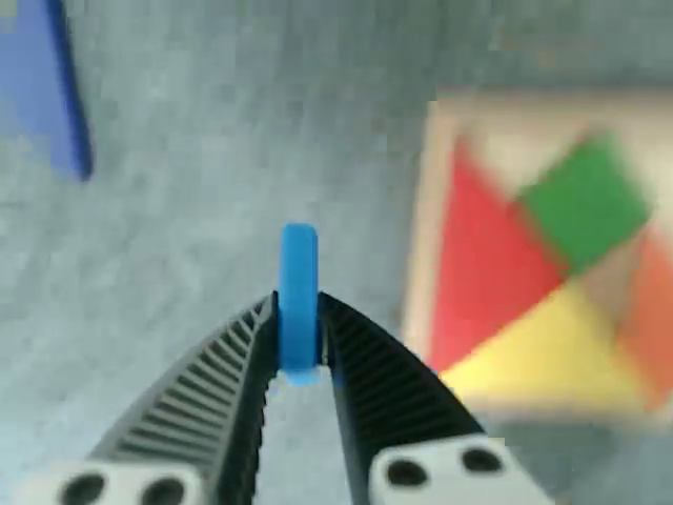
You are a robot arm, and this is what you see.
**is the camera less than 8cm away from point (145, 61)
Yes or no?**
No.

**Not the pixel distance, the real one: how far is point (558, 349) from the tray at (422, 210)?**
8.1cm.

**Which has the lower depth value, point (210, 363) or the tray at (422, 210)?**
Point (210, 363).

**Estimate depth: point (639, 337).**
18.9cm.

